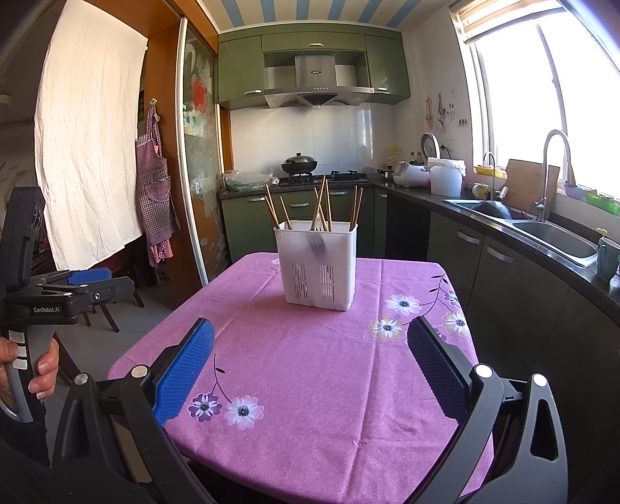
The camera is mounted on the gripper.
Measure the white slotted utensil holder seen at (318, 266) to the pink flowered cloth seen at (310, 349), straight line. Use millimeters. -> 146
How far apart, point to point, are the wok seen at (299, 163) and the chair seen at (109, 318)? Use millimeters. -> 2063
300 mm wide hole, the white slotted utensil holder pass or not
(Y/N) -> Y
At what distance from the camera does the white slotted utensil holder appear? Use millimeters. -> 424
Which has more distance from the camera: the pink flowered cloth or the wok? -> wok
